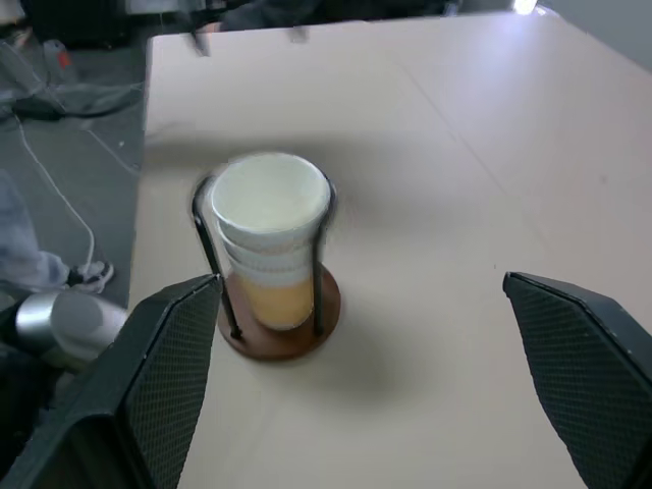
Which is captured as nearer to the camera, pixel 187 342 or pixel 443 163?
pixel 187 342

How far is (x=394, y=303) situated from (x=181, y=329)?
0.285 meters

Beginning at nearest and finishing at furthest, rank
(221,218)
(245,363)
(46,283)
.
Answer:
(221,218) → (245,363) → (46,283)

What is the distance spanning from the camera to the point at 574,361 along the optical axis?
2.98 inches

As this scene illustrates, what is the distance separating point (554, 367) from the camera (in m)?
0.082

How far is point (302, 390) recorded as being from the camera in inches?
11.55

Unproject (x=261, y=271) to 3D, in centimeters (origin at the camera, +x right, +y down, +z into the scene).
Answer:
(-3.7, 1.7, 24.9)

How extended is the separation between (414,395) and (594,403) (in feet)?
0.773

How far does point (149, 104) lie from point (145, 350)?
57.6 cm

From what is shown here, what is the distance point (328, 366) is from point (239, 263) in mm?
112

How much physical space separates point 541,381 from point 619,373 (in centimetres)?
2.5

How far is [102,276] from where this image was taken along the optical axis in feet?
3.917

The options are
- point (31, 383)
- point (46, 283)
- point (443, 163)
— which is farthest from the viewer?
point (46, 283)

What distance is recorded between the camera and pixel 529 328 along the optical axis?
9.3 cm

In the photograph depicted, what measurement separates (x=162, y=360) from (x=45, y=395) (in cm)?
44.9

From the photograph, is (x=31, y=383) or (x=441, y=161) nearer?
(x=31, y=383)

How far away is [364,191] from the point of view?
1.451 ft

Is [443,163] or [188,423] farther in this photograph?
[443,163]

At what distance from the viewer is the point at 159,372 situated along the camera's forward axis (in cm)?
6.6

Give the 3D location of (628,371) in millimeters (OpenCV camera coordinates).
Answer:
(48, 20, 62)

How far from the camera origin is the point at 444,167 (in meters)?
0.475

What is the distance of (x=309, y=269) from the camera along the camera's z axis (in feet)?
0.873

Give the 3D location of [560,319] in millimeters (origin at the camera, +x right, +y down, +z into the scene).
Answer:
(48, 15, 80)
